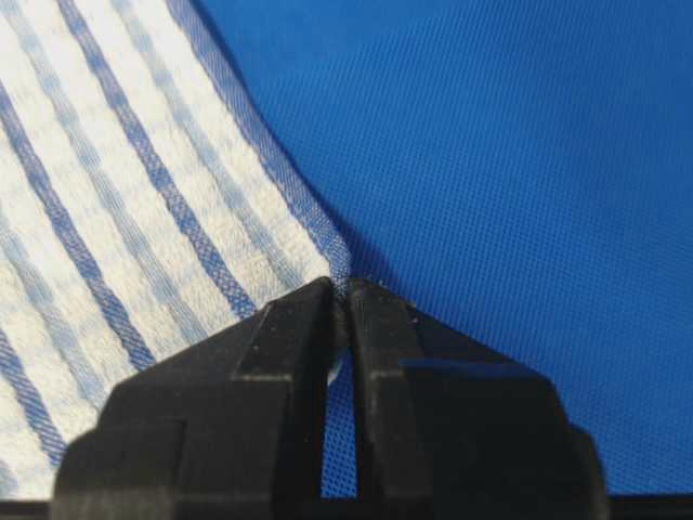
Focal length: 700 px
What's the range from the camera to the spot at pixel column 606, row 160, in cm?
19.0
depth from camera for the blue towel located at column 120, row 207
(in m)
0.179
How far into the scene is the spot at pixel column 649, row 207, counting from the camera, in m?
0.187
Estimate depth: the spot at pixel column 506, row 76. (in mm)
195
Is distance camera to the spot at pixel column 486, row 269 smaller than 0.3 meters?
Yes.
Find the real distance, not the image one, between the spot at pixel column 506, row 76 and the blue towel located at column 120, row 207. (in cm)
11.0
